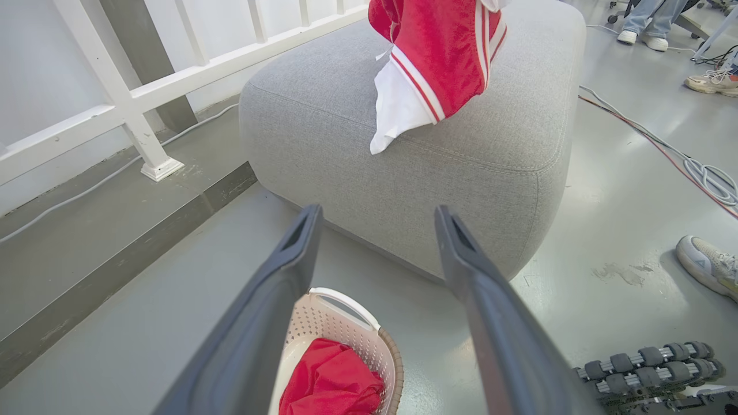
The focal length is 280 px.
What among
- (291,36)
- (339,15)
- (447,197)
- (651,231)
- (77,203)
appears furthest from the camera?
(339,15)

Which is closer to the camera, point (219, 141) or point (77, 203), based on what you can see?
point (77, 203)

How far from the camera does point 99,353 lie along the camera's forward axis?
454 mm

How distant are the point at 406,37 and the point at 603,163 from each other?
0.913 metres

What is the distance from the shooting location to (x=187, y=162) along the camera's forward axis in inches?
27.84

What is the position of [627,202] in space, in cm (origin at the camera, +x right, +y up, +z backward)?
(71.5, -1.2, -75.2)

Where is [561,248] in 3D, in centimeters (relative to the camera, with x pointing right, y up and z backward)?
(44.7, -11.7, -64.3)

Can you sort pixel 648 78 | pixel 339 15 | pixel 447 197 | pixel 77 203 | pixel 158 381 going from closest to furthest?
pixel 447 197
pixel 158 381
pixel 77 203
pixel 339 15
pixel 648 78

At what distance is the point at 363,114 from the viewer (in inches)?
15.35

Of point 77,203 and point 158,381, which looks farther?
point 77,203

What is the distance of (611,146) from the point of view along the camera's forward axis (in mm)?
934

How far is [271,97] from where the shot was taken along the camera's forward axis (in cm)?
44.9

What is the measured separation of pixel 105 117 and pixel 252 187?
0.328 metres

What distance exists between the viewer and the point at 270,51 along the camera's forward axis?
803mm

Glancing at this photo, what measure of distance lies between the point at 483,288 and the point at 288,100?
0.435m

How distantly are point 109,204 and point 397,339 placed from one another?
26.64 inches

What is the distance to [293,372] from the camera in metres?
0.418

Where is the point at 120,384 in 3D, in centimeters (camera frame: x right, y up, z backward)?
(-40.0, -30.1, -42.5)

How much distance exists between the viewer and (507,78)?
430 millimetres

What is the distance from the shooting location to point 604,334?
506 millimetres

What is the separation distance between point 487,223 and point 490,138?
0.106 m

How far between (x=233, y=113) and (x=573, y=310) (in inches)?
40.33

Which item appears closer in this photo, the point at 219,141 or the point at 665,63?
the point at 219,141
